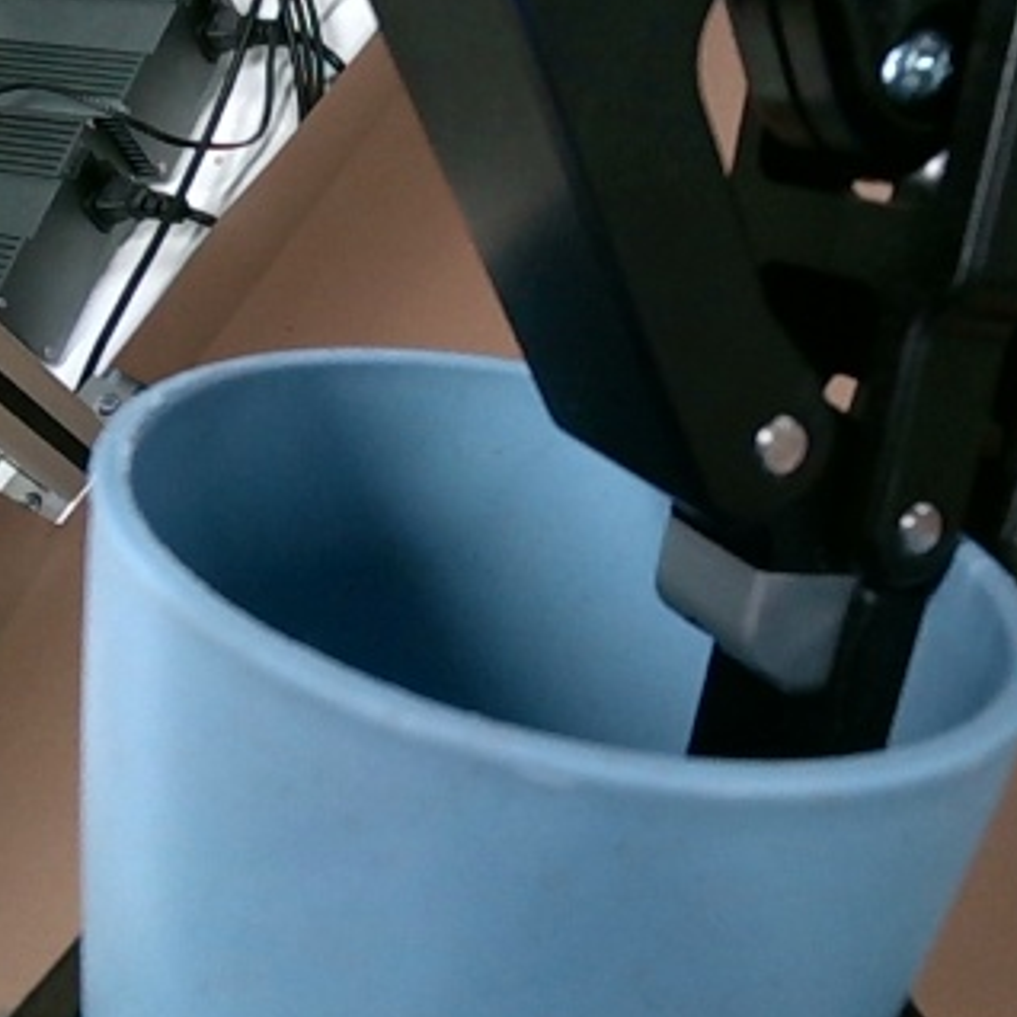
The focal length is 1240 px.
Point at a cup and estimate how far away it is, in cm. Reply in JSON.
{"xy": [436, 938], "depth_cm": 9.8}
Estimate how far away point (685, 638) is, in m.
0.149
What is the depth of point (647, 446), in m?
0.118
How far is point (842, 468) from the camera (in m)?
0.125
